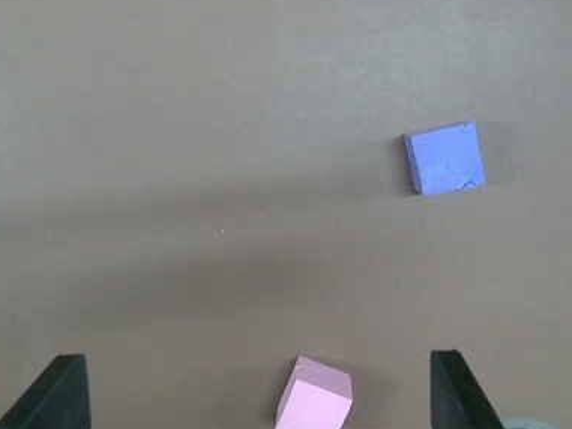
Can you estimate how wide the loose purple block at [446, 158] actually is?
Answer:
68 millimeters.
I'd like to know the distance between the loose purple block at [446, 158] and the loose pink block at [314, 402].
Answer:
269 millimeters.
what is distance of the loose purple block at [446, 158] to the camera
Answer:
545 millimeters.
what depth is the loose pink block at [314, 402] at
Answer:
564 millimeters.
